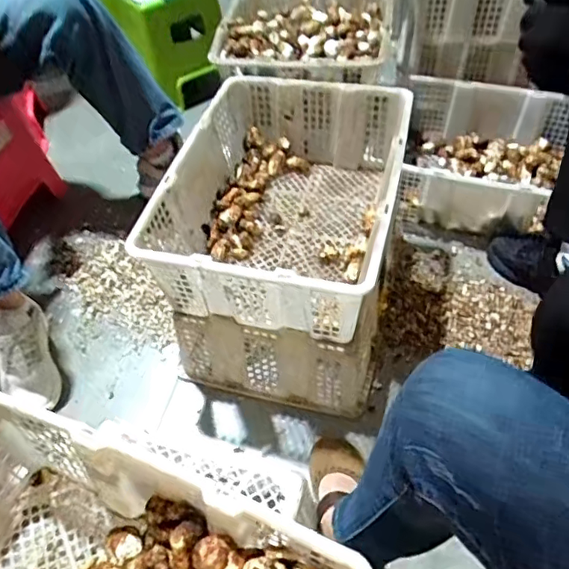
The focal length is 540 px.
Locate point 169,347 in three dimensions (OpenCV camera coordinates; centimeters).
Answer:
(-22.5, 12.4, 106.2)

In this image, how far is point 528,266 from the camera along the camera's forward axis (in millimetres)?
1063

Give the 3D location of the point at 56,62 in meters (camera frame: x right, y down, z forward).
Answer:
(-0.477, -0.465, 1.132)

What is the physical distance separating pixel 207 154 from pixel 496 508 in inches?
31.78

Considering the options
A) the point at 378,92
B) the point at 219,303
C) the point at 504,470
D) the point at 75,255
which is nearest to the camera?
the point at 504,470

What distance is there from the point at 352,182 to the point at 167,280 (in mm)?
492

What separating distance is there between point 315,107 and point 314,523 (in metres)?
0.803

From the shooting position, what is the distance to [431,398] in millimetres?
416

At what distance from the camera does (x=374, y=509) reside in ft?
1.736

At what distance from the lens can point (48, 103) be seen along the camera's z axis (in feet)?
5.802

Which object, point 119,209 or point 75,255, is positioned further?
point 119,209

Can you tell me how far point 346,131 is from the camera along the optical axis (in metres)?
1.145

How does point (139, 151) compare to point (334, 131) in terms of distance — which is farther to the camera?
point (139, 151)

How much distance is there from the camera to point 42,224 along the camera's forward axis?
136.4 centimetres

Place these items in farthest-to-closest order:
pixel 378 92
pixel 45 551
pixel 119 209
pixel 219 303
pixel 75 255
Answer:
1. pixel 119 209
2. pixel 75 255
3. pixel 378 92
4. pixel 219 303
5. pixel 45 551

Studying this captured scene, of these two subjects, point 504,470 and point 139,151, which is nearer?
point 504,470

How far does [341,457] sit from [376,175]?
1.969 ft

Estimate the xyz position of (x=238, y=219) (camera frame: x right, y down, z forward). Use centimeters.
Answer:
(-8.7, -12.4, 102.6)

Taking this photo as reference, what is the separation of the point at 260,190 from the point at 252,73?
314 mm

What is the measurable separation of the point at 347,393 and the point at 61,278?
2.260 ft

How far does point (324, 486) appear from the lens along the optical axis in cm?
79.3

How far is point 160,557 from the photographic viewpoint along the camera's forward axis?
0.581 meters

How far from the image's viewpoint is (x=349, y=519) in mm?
609
